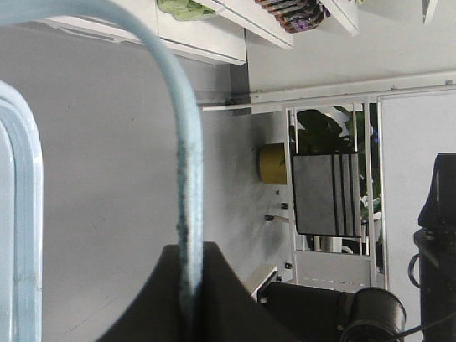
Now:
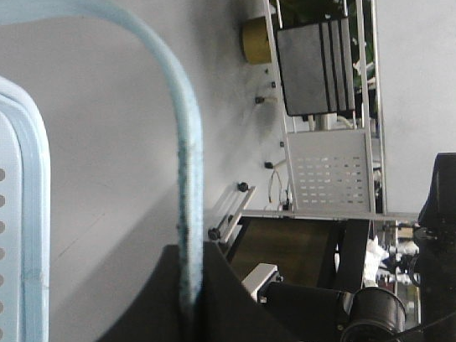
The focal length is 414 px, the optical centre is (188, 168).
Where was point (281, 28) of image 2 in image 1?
[297, 154]
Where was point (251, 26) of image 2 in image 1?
[268, 150]
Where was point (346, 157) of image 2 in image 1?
[351, 283]
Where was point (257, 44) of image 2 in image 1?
[273, 165]
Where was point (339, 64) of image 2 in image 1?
[348, 192]
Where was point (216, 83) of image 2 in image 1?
[232, 194]
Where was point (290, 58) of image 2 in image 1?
[303, 181]
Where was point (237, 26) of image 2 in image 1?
[255, 148]
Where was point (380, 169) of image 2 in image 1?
hidden
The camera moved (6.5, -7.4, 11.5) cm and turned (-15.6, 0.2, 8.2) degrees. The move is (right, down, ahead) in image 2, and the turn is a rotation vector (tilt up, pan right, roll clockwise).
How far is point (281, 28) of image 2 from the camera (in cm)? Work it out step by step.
Same point in image 1: (297, 154)
Lens distortion: small
With the camera's turn undone = (297, 154) rotated by (15.6, -0.2, -8.2) degrees = (290, 21)
Parallax in x = 290 − 281 = 9 px, too small to triangulate
Depth by eye ≈ 188.9 cm
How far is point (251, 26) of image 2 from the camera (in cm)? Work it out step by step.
Same point in image 1: (268, 150)
Lens distortion: small
With the camera's turn undone = (268, 150) rotated by (15.6, -0.2, -8.2) degrees = (259, 21)
Parallax in x = 259 − 251 = 8 px, too small to triangulate
Depth by eye ≈ 259.0 cm
